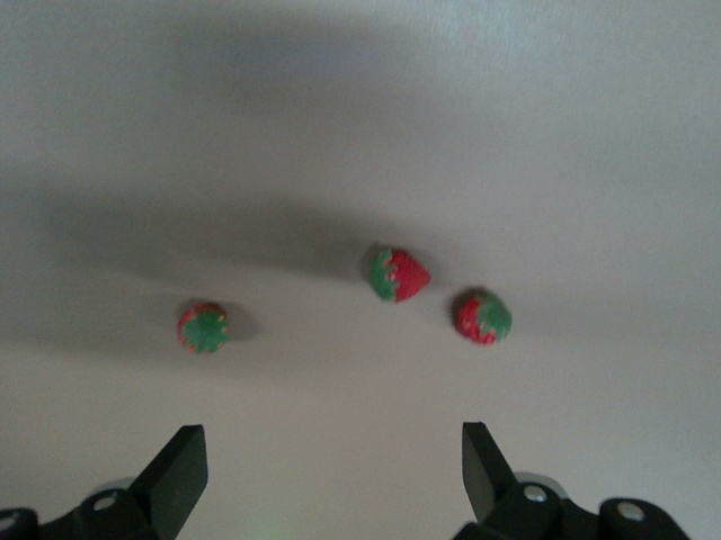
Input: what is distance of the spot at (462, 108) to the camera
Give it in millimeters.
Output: approximately 219 mm
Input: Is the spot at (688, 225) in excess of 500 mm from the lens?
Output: no
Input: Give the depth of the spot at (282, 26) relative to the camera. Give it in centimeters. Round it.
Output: approximately 20 cm
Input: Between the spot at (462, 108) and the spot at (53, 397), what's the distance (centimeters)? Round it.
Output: approximately 35 cm
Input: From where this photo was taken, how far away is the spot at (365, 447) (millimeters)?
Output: approximately 344 mm
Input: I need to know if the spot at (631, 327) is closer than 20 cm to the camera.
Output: no
